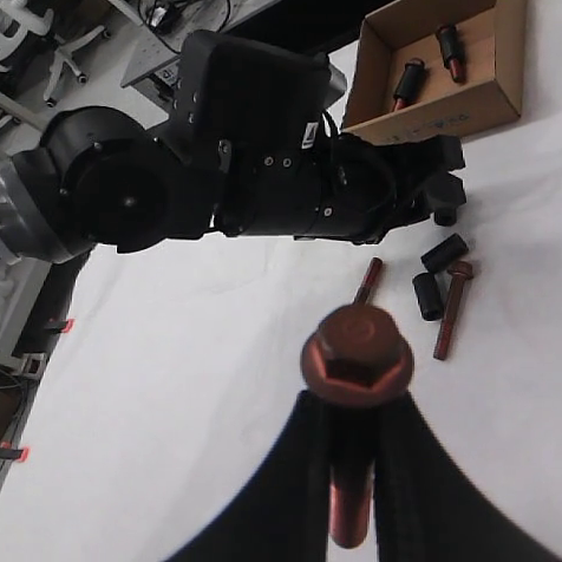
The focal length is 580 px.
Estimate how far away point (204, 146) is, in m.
0.298
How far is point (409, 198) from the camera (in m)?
0.383
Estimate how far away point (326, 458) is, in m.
0.090
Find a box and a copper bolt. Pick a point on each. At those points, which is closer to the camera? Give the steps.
Box: pixel (398, 31), depth ≈ 60.1 cm
Copper bolt: pixel (461, 269), depth ≈ 43.4 cm
Comparison: 43.4 < 60.1
Answer: copper bolt
